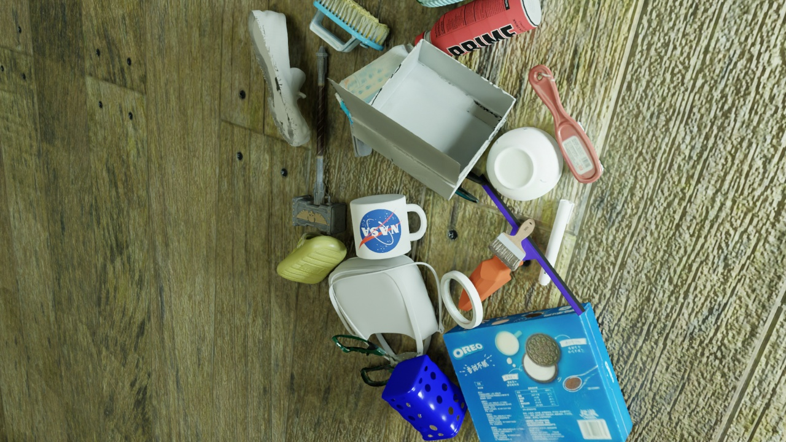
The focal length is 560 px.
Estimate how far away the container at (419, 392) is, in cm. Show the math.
Edges: (394, 367), (459, 430)
Real span parallel to the image plane ≈ 15.1 cm
Span in the image = sqrt((459 - 394)^2 + (430 - 367)^2) = 91 px
Depth = focal length * real span / span in the image = 560 * 15.1 / 91 = 92.9 cm
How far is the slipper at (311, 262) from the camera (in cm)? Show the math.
Edges: (331, 236), (293, 281)
Real span parallel to the image plane ≈ 10.8 cm
Span in the image = sqrt((331 - 293)^2 + (281 - 236)^2) = 59 px
Depth = focal length * real span / span in the image = 560 * 10.8 / 59 = 102.5 cm
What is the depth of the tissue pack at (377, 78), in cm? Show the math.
Edges: (410, 43), (347, 116)
Real span parallel to the image plane ≈ 14.7 cm
Span in the image = sqrt((410 - 347)^2 + (116 - 43)^2) = 96 px
Depth = focal length * real span / span in the image = 560 * 14.7 / 96 = 85.8 cm
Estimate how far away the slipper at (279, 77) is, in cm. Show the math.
Edges: (265, 10), (301, 145)
Real span parallel to the image plane ≈ 24.2 cm
Span in the image = sqrt((301 - 265)^2 + (145 - 10)^2) = 140 px
Depth = focal length * real span / span in the image = 560 * 24.2 / 140 = 96.8 cm
